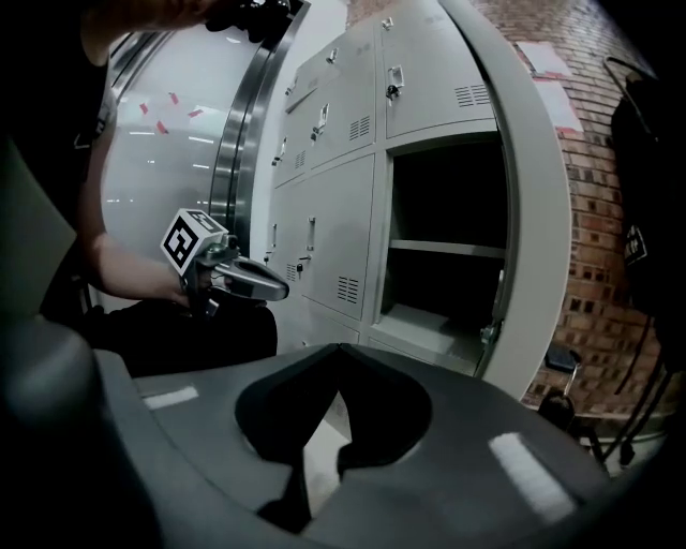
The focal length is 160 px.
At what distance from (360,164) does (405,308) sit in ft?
1.46

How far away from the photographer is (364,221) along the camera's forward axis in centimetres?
37.3

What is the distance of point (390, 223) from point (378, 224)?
0.109 feet

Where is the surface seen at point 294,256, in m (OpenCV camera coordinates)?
(-0.186, -0.059, 0.592)

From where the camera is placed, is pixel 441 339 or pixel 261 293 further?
pixel 441 339

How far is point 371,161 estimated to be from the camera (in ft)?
1.14

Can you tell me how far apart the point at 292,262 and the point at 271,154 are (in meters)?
0.60

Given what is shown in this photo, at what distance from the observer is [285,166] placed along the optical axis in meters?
0.63

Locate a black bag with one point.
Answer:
[643,214]

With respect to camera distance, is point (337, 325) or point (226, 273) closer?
point (226, 273)

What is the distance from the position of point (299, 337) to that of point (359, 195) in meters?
0.54

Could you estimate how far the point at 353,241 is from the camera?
0.40 m

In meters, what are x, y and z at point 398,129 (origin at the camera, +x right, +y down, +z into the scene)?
(0.126, -0.331, 0.290)

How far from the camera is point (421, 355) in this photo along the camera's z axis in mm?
297

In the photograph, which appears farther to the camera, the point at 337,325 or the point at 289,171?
the point at 289,171

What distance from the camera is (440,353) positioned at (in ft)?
0.89

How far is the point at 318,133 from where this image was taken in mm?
475

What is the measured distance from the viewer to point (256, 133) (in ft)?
2.10
